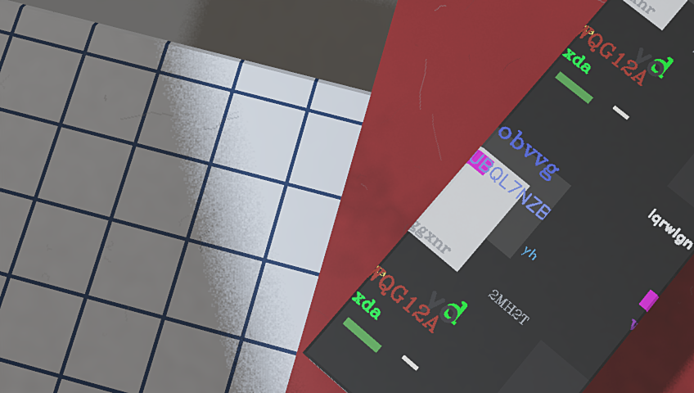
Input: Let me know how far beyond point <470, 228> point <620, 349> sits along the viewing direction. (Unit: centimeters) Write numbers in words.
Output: nine centimetres
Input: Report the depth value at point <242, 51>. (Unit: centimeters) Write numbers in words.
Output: one hundred thirty centimetres
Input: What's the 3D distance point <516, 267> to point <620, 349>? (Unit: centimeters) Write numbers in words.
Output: eleven centimetres
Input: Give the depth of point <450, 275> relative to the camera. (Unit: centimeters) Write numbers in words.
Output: twenty-seven centimetres
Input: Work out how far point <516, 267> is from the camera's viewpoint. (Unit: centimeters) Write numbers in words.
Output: twenty-seven centimetres
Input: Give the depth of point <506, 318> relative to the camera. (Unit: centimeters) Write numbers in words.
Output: twenty-seven centimetres
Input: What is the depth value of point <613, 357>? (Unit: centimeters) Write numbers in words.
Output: thirty-six centimetres
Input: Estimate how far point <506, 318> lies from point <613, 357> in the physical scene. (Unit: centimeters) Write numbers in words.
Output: eleven centimetres
